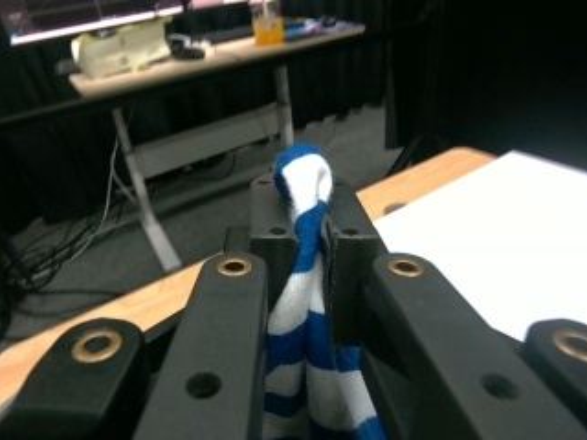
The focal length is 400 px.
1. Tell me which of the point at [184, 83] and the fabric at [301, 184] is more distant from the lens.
The point at [184, 83] is further away.
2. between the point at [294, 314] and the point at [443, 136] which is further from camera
The farther one is the point at [443, 136].
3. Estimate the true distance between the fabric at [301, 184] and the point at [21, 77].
They're about 198 centimeters apart.
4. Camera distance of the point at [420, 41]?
Looks like 144 centimeters.
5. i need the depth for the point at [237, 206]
Its depth is about 191 centimeters.
